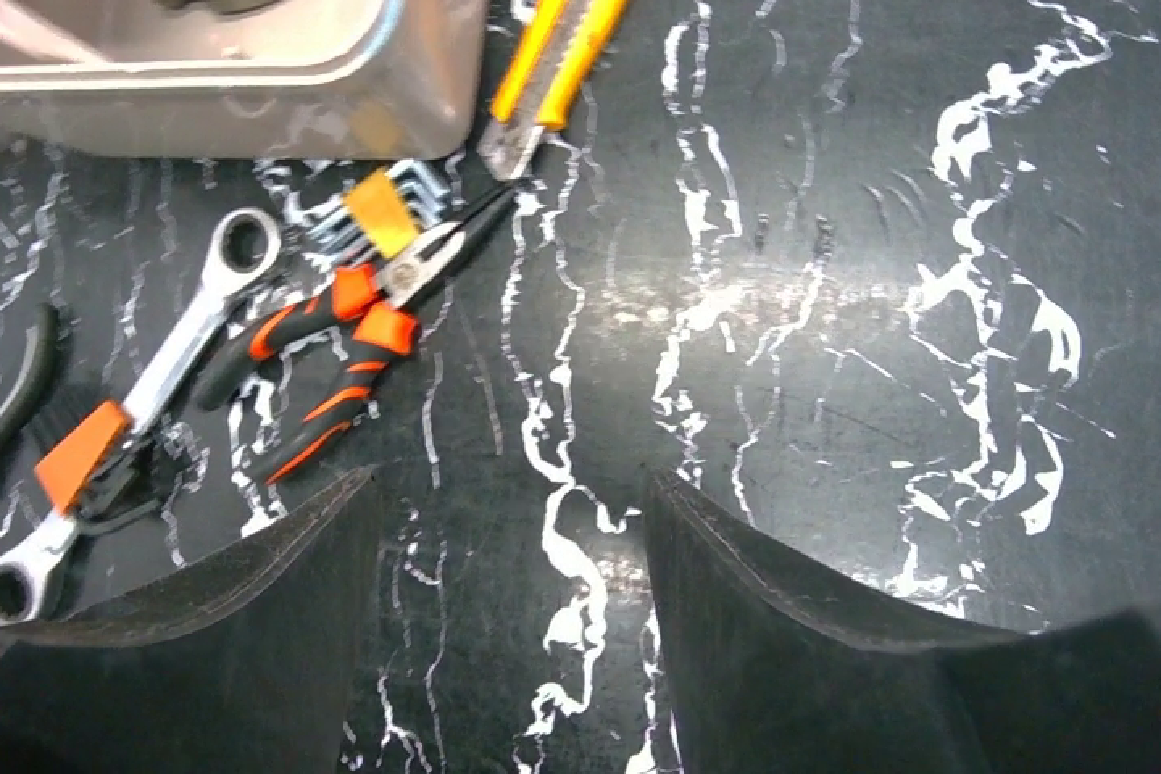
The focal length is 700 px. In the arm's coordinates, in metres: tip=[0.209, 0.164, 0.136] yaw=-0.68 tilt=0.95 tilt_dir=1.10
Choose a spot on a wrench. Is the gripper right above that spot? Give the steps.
Wrench: pixel (183, 347)
Going straight down, the gripper lands at: (583, 453)
Gap right in the picture ≈ -0.176 m
Gap up in the picture ≈ 0.046 m
Picture right, in the arm's axes = (cos(yaw), sin(yaw)) = (cos(-0.68), sin(-0.68)) = (0.778, -0.629)
Picture up, in the arm's axes = (-sin(yaw), cos(yaw)) = (0.629, 0.778)
Move = gap right × picture right + gap up × picture up = -0.176 × (0.778, -0.629) + 0.046 × (0.629, 0.778) = (-0.108, 0.146) m
Target = tip + move = (0.209, 0.164) + (-0.108, 0.146) = (0.101, 0.310) m
Length of the move = √((-0.108)² + 0.146²) = 0.182 m
Lined up (within 0.02 m)? 0.182 ≥ 0.02, so no
